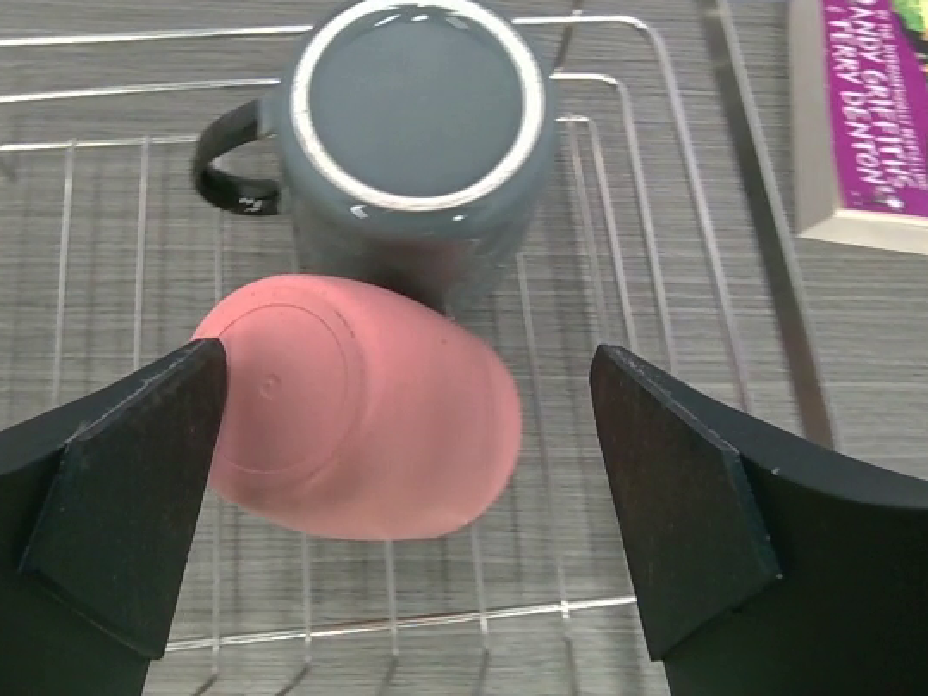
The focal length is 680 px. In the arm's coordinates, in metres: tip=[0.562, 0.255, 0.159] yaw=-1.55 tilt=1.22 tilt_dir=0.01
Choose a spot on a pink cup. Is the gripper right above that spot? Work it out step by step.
Pink cup: pixel (372, 419)
Going straight down, the gripper lands at: (405, 376)
Offset right in the picture ≈ -0.007 m
Offset up in the picture ≈ -0.011 m
Picture right, in the arm's axes = (cos(yaw), sin(yaw)) = (cos(-1.55), sin(-1.55)) = (0.021, -1.000)
Picture up, in the arm's axes = (-sin(yaw), cos(yaw)) = (1.000, 0.021)
Move = offset right × picture right + offset up × picture up = -0.007 × (0.021, -1.000) + (-0.011) × (1.000, 0.021) = (-0.011, 0.007) m
Goal = tip + move = (0.562, 0.255) + (-0.011, 0.007) = (0.551, 0.262) m
Length of the move = √((-0.011)² + 0.007²) = 0.013 m
Lined up (within 0.02 m)? 0.013 < 0.02, so yes
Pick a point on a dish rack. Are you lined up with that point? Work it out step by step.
Dish rack: pixel (47, 252)
Going straight down, the gripper lands at: (405, 376)
Offset right in the picture ≈ -0.153 m
Offset up in the picture ≈ 0.073 m
Picture right, in the arm's axes = (cos(yaw), sin(yaw)) = (cos(-1.55), sin(-1.55)) = (0.021, -1.000)
Picture up, in the arm's axes = (-sin(yaw), cos(yaw)) = (1.000, 0.021)
Move = offset right × picture right + offset up × picture up = -0.153 × (0.021, -1.000) + 0.073 × (1.000, 0.021) = (0.070, 0.155) m
Goal = tip + move = (0.562, 0.255) + (0.070, 0.155) = (0.632, 0.410) m
Length of the move = √(0.070² + 0.155²) = 0.170 m
Lined up (within 0.02 m)? 0.170 ≥ 0.02, so no
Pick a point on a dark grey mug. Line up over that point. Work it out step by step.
Dark grey mug: pixel (407, 114)
Going straight down, the gripper lands at: (405, 376)
Offset right in the picture ≈ 0.000 m
Offset up in the picture ≈ 0.074 m
Picture right, in the arm's axes = (cos(yaw), sin(yaw)) = (cos(-1.55), sin(-1.55)) = (0.021, -1.000)
Picture up, in the arm's axes = (-sin(yaw), cos(yaw)) = (1.000, 0.021)
Move = offset right × picture right + offset up × picture up = 0.000 × (0.021, -1.000) + 0.074 × (1.000, 0.021) = (0.074, 0.002) m
Goal = tip + move = (0.562, 0.255) + (0.074, 0.002) = (0.636, 0.257) m
Length of the move = √(0.074² + 0.002²) = 0.074 m
Lined up already (within 0.02 m)? 0.074 ≥ 0.02, so no
